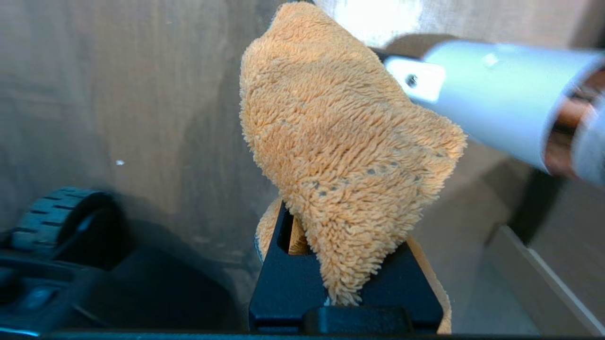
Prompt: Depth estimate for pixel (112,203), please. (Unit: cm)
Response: Pixel (112,203) sits about 46.8 centimeters away.

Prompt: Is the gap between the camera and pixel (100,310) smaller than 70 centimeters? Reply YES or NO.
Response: YES.

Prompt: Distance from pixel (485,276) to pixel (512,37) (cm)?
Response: Approximately 37.1 centimeters.

